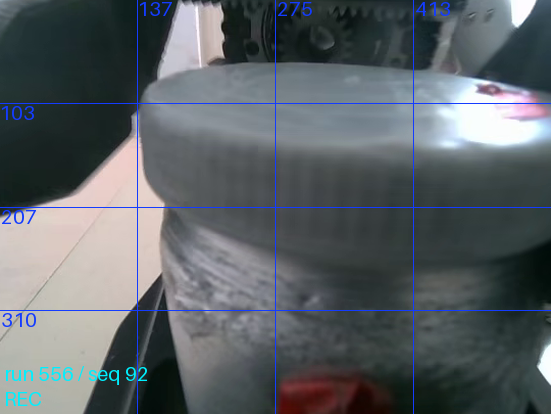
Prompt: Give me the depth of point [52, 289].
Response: About 354 millimeters.

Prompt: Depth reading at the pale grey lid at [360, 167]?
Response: About 50 millimeters from the camera.

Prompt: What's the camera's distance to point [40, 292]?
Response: Roughly 349 millimeters.

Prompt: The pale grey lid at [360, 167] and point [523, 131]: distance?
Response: Estimated: 25 millimeters.

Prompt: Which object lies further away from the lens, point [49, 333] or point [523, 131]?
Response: Point [49, 333] is the farther one.

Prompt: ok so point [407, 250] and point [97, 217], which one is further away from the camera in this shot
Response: I think point [97, 217].

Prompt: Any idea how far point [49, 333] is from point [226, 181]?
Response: 324 millimeters or so.

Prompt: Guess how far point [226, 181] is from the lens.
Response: Point [226, 181] sits about 55 millimeters away.

